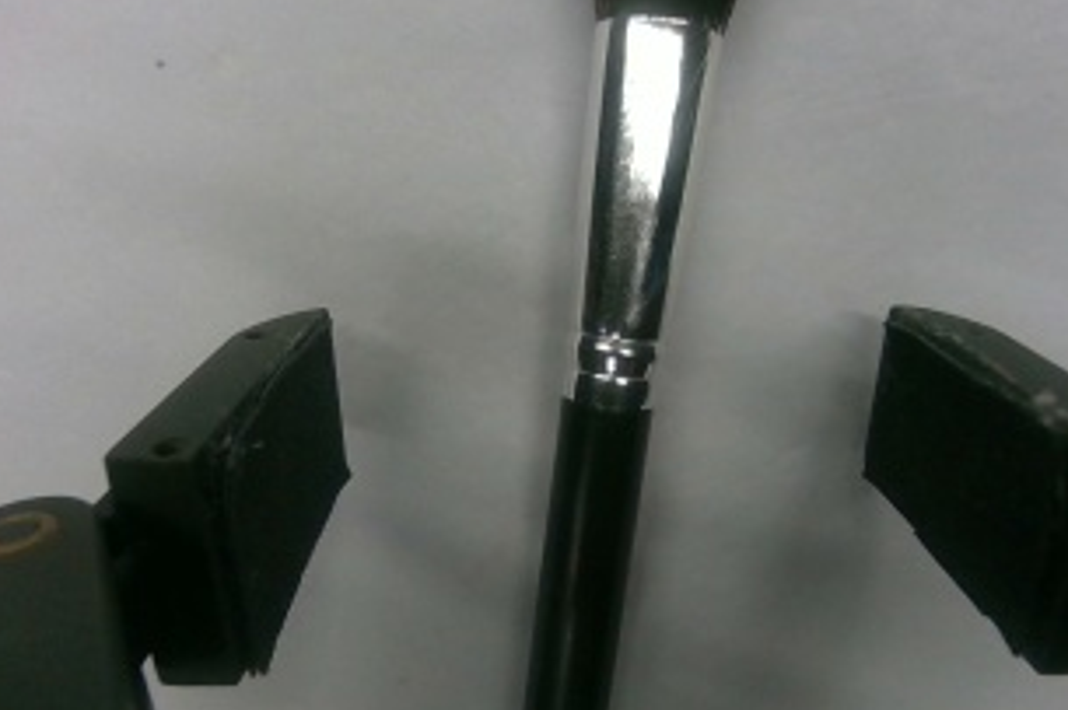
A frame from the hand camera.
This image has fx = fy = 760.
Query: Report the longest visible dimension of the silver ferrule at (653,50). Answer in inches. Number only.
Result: 1.9
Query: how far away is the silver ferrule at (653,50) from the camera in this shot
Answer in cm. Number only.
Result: 9.0
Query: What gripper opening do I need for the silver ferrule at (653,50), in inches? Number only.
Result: 0.5
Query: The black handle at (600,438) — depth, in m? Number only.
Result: 0.097
